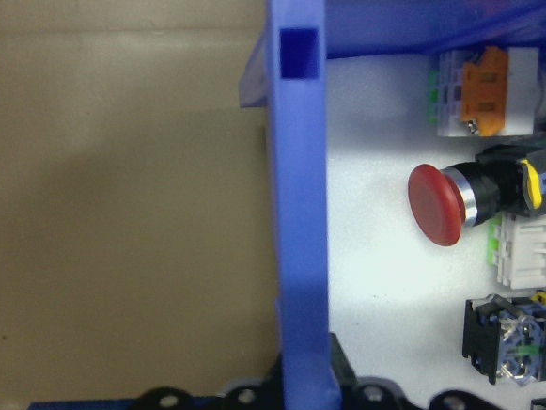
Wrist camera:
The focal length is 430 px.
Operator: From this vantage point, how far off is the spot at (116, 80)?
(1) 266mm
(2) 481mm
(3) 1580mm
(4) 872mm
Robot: (1)
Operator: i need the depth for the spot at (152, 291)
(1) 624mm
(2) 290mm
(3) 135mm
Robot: (2)
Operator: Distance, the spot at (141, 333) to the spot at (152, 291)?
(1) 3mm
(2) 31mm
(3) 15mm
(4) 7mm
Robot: (2)
